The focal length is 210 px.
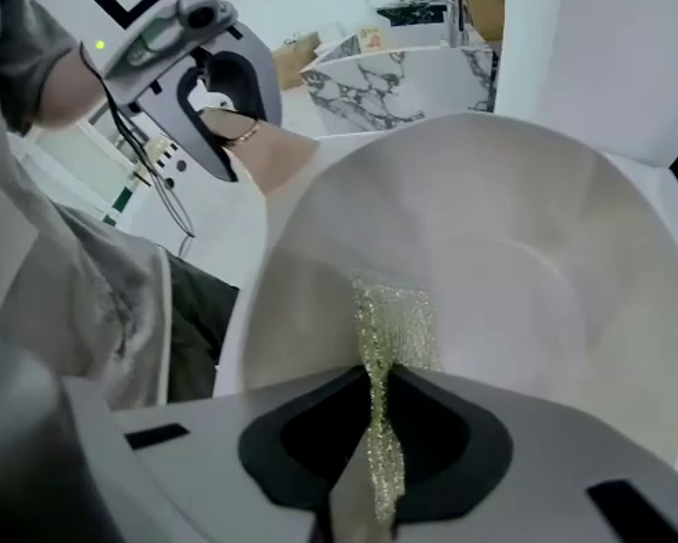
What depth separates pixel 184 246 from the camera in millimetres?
1447

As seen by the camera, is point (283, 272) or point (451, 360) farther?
point (451, 360)

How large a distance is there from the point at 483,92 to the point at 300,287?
22.24 inches

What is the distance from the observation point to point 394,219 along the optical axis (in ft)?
0.496

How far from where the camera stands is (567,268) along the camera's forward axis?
4.73 inches

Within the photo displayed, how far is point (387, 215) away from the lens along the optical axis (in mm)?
148

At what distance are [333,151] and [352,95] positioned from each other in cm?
48.9

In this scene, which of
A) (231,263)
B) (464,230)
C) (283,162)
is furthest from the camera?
(231,263)

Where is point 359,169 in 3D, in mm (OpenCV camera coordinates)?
(12, -66, 127)

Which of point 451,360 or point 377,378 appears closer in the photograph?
point 377,378

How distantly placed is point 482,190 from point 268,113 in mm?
189

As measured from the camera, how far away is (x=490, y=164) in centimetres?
13.0

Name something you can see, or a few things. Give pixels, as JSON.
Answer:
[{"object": "scrubber", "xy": [394, 314]}]

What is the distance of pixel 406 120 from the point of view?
461mm

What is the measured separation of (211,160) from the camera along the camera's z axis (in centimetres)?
14.1

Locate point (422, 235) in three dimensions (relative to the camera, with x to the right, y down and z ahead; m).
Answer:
(0.070, -0.030, 0.164)

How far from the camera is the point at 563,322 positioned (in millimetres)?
114

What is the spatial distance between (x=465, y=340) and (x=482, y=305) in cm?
3.4
